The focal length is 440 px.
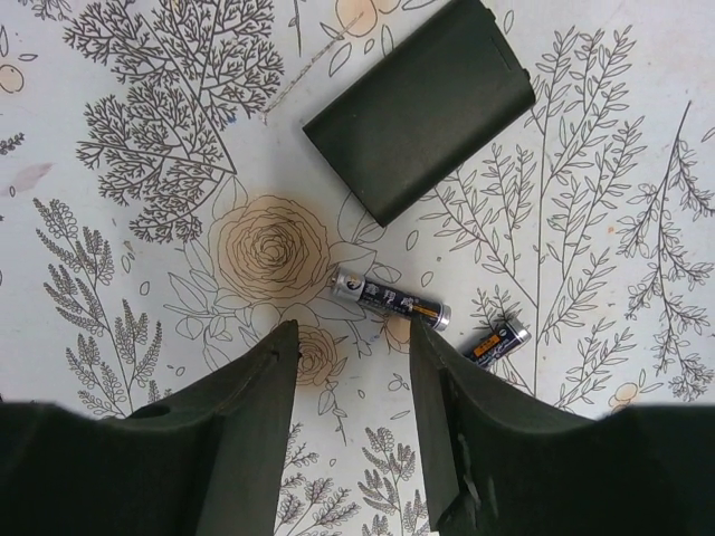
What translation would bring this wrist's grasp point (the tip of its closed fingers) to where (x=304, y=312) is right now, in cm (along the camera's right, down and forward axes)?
(-1.8, -0.5, 0.8)

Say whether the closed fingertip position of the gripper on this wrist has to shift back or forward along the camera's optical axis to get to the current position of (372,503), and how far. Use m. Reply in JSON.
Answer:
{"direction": "forward", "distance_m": 0.043}

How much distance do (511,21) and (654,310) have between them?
118 mm

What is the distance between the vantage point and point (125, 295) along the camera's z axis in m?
0.15

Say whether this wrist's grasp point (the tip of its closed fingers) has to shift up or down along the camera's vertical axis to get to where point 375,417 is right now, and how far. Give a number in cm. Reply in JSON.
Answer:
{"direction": "down", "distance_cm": 3.9}

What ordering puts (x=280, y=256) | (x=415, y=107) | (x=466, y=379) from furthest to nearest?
1. (x=280, y=256)
2. (x=415, y=107)
3. (x=466, y=379)

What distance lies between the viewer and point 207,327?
0.515ft

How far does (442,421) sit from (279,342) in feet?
0.16

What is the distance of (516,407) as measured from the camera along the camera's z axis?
0.250 ft

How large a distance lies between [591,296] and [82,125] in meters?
0.18

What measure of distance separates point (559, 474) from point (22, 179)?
0.532 feet

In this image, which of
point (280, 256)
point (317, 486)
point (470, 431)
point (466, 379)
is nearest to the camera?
point (470, 431)

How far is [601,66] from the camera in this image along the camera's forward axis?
134 mm

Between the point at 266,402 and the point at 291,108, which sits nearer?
the point at 266,402

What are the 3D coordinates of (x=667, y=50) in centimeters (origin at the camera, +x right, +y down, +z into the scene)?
(9.5, -6.8, 13.4)

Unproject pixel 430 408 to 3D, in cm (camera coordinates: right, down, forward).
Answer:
(1.7, 3.2, 10.4)

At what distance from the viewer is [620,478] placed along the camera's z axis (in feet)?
0.12

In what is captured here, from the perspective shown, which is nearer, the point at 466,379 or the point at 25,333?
the point at 466,379

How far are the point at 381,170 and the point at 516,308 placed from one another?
74 millimetres

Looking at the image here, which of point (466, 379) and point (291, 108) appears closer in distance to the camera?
point (466, 379)

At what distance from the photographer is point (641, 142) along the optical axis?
14.3cm

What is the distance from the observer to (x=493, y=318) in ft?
0.54

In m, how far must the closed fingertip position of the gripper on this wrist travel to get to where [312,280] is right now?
0.02

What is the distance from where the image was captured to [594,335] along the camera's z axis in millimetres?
168

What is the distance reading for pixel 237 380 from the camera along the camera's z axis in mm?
91

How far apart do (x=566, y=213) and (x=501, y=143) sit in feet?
0.12

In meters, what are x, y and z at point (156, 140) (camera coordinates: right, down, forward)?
(-0.062, -0.041, 0.134)
